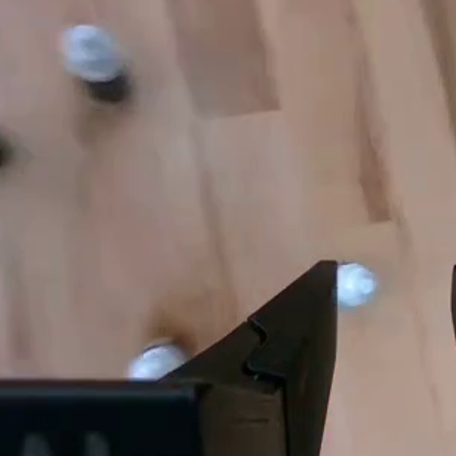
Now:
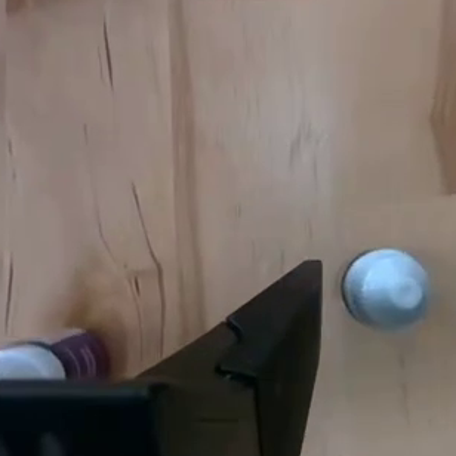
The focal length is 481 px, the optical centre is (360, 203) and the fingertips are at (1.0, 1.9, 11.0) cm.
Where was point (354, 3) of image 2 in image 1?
[303, 111]
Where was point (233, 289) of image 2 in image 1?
[255, 300]
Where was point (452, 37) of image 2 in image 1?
[363, 125]
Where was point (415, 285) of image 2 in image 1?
[366, 283]
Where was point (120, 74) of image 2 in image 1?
[163, 175]
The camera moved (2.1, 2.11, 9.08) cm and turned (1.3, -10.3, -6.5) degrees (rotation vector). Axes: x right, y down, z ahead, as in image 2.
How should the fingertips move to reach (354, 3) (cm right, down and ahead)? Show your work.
Same point in image 1: (303, 111)
Lens distortion: small
Corrected for the turn = (303, 111) rotated by (-1.3, 10.3, 6.5) degrees = (400, 122)
Disparity in y = 122 - 3 = 119 px
Pixels from centre = 122 - 203 = -81 px
Depth = (focal length * move down - pixels from centre * move ahead) / disparity = (481 * 2.11 - (-81) * 9.08) / 119 = (1014.91 - (-735.48)) / 119 = 1750.39 / 119 = 14.7 cm
Right of the camera = (x - centre x) * depth / focal length = (354 - 360) * 14.7 / 481 = -0.2 cm
Down from the camera = (y - centre y) * depth / focal length = (3 - 203) * 14.7 / 481 = -6.1 cm
Offset = (right, down, depth) - fingertips = (-0.2, -6.1, 14.7) - (1.0, 1.9, 11.0) = (-1.2, -8.0, 3.7) cm
Is that point where the fingertips would close? no
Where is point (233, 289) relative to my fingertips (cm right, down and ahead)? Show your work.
Same point in image 1: (255, 300)
Lens distortion: small
Corrected for the turn = (255, 300) rotated by (-1.3, 10.3, 6.5) degrees = (332, 301)
Disparity in x = 332 - 233 = 99 px
Pixels from centre = 332 - 360 = -28 px
Depth = (focal length * move right - pixels from centre * move ahead) / disparity = (481 * 2.1 - (-28) * 9.08) / 99 = (1010.1 - (-254.24)) / 99 = 1264.34 / 99 = 12.8 cm
Right of the camera = (x - centre x) * depth / focal length = (233 - 360) * 12.8 / 481 = -3.4 cm
Down from the camera = (y - centre y) * depth / focal length = (289 - 203) * 12.8 / 481 = 2.3 cm
Offset = (right, down, depth) - fingertips = (-3.4, 2.3, 12.8) - (1.0, 1.9, 11.0) = (-4.4, 0.4, 1.8) cm
Is that point where the fingertips would close? maybe
